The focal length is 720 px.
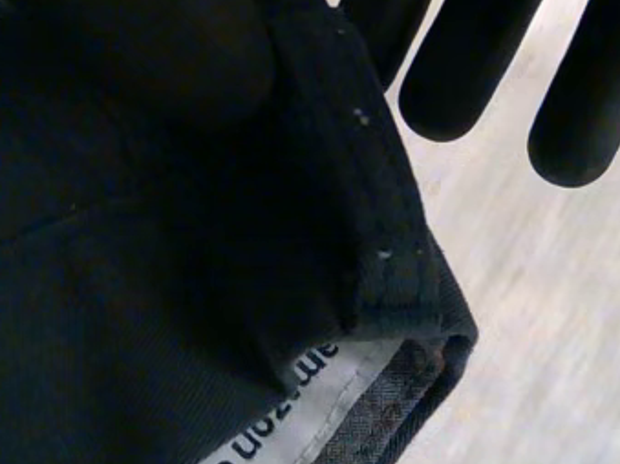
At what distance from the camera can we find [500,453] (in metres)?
0.556

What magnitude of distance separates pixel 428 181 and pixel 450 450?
20.5 cm

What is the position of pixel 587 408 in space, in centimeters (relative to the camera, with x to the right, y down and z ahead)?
(21.1, 13.4, 55.1)

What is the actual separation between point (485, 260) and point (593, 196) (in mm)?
98

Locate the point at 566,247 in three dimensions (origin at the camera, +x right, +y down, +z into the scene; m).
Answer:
(0.198, 0.012, 0.552)

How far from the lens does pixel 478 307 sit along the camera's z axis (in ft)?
1.832

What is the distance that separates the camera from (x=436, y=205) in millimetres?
562

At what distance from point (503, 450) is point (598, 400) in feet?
0.267

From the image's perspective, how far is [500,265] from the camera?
0.557 meters

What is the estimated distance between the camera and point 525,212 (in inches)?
21.88

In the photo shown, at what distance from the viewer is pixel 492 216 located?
558 mm

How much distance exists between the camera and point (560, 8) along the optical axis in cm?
55.7

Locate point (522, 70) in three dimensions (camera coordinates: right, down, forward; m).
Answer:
(0.169, -0.129, 0.558)

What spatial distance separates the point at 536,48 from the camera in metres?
0.558

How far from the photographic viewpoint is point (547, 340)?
1.815 feet
